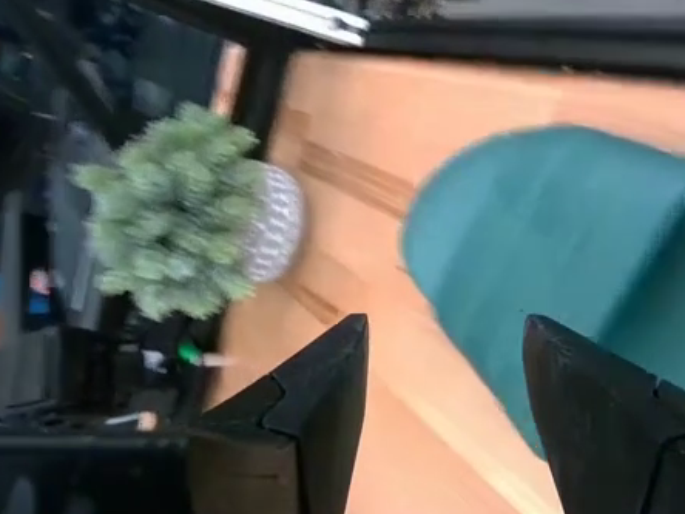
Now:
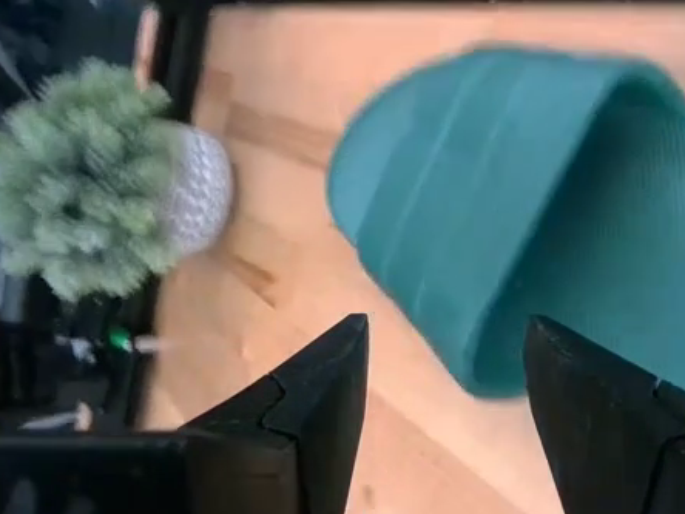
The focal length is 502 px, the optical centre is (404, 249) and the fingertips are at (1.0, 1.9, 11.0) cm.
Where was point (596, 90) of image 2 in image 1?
[676, 188]
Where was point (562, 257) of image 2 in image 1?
[633, 329]
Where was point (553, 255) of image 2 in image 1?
[624, 327]
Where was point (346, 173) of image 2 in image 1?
[423, 229]
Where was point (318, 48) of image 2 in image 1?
[395, 99]
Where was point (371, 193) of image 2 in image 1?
[448, 254]
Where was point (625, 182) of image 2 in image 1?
out of view
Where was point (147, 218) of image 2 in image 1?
[231, 251]
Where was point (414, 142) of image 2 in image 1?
[497, 213]
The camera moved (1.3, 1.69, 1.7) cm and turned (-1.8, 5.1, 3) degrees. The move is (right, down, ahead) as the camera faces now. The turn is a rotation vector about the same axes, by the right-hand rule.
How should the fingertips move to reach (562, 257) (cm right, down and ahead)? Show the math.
Same point in image 1: (633, 329)
Lens distortion: small
With the camera's turn undone = (633, 329) rotated by (1.8, -5.1, -3) degrees = (583, 300)
Disparity in y = 300 − 257 = 43 px
Pixels from centre = 300 − 249 = 51 px
Depth = (focal length × move down − pixels from centre × move ahead) / disparity = (502 × 1.69 − 51 × 1.7) / 43 = (848.38 − 86.7) / 43 = 761.68 / 43 = 17.7 cm
Right of the camera = (x − centre x) × depth / focal length = (562 − 404) × 17.7 / 502 = 5.6 cm
Down from the camera = (y − centre y) × depth / focal length = (257 − 249) × 17.7 / 502 = 0.3 cm
From the fingertips = (right, down, depth) − fingertips = (5.6, 0.3, 17.7) − (1.0, 1.9, 11.0) = (4.6, -1.6, 6.7) cm
Between the fingers? no
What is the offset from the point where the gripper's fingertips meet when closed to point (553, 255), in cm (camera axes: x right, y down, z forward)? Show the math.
Same point in image 1: (624, 327)
Lens distortion: small
With the camera's turn undone = (624, 327) rotated by (1.8, -5.1, -3) degrees = (575, 299)
Disparity in y = 299 − 255 = 44 px
Pixels from centre = 299 − 249 = 50 px
Depth = (focal length × move down − pixels from centre × move ahead) / disparity = (502 × 1.69 − 50 × 1.7) / 44 = (848.38 − 85) / 44 = 763.38 / 44 = 17.3 cm
Right of the camera = (x − centre x) × depth / focal length = (553 − 404) × 17.3 / 502 = 5.1 cm
Down from the camera = (y − centre y) × depth / focal length = (255 − 249) × 17.3 / 502 = 0.2 cm
From the fingertips = (right, down, depth) − fingertips = (5.1, 0.2, 17.3) − (1.0, 1.9, 11.0) = (4.1, -1.7, 6.3) cm
Between the fingers? no
